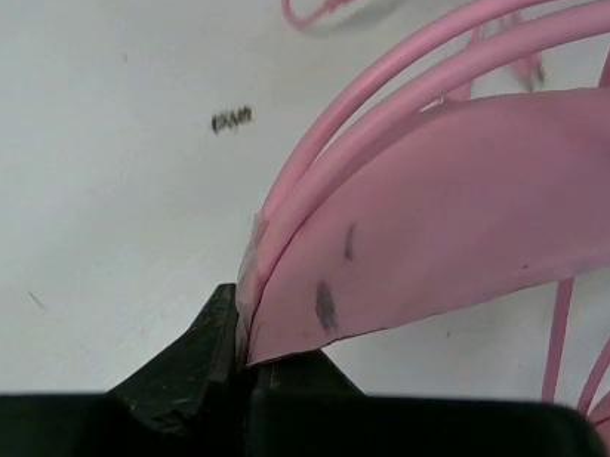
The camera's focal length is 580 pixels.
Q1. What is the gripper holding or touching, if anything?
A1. A pink object with curved tubes

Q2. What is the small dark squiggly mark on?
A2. The small dark squiggly mark is on the white surface.

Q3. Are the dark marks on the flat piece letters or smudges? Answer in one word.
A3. Smudges

Q4. Report the depth value at the spot at <520, 204>. Measure in m. Tell me briefly.
A4. Approximately 0.097 meters.

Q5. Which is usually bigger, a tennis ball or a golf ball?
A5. A tennis ball is usually bigger than a golf ball.

